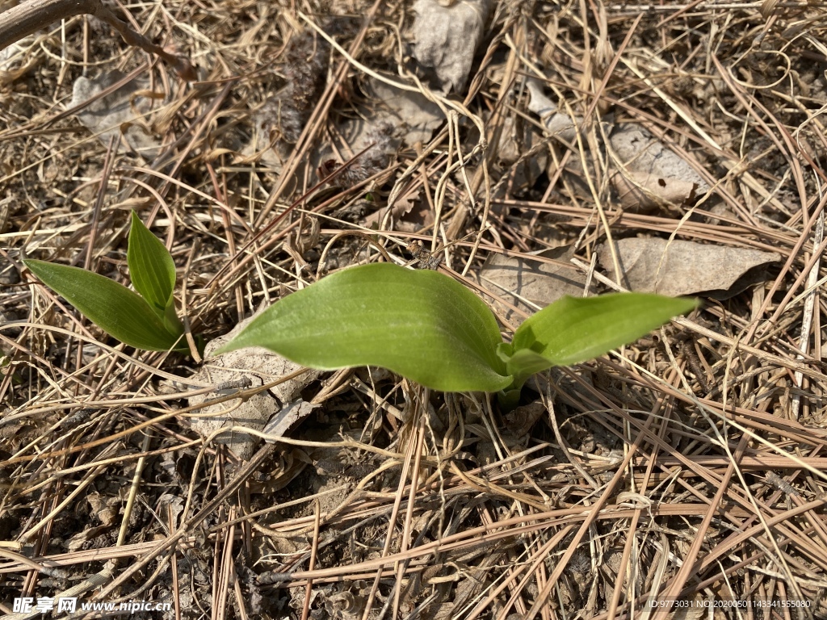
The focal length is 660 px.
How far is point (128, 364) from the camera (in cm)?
20.3
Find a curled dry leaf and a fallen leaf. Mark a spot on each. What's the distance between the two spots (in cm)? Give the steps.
Curled dry leaf: pixel (629, 158), depth: about 22.9 cm
Fallen leaf: pixel (684, 266), depth: about 20.4 cm
Difference in the image plane: about 4.0 cm
Depth difference = 22.9 - 20.4 = 2.5 cm
Total distance = sqrt(difference in the image plane^2 + depth difference^2) = sqrt(4.0^2 + 2.5^2) = 4.7 cm
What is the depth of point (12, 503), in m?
0.188
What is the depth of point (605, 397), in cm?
18.6
